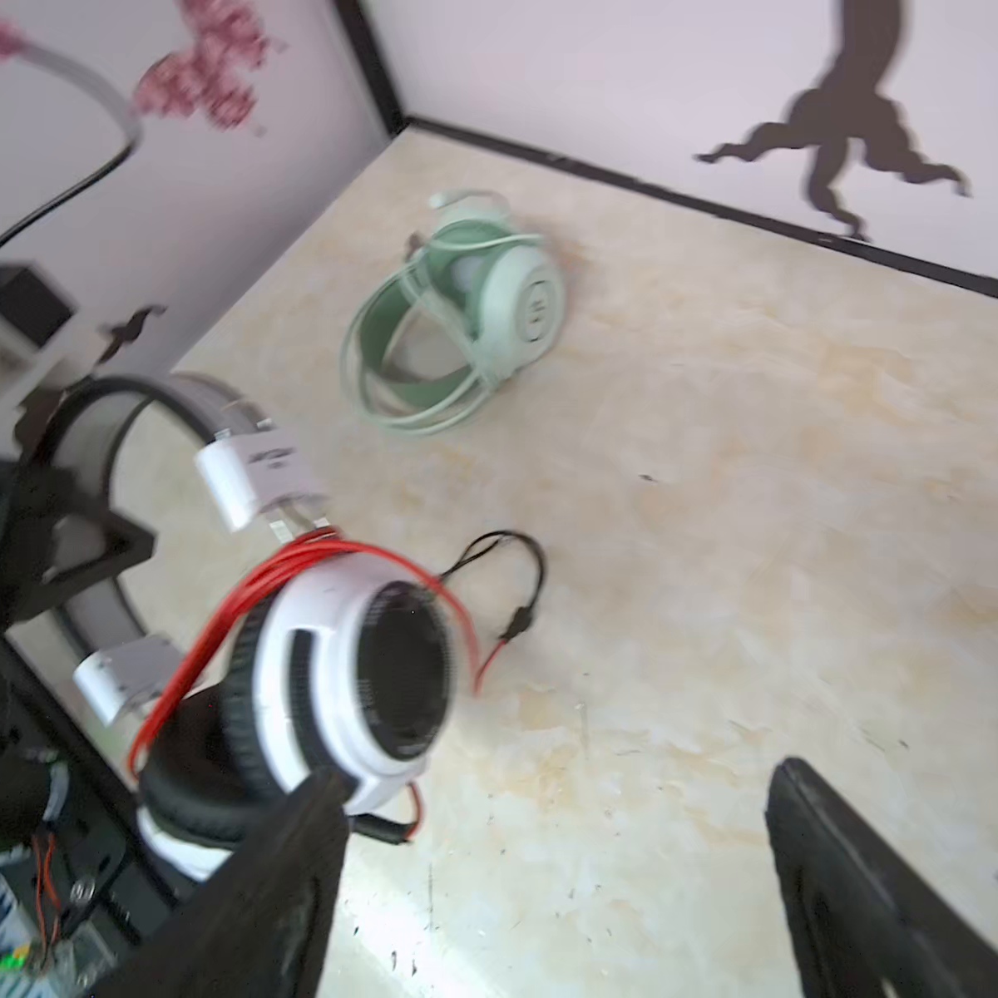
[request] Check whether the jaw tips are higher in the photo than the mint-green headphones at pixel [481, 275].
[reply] no
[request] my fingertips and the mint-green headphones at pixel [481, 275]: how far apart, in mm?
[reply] 445 mm
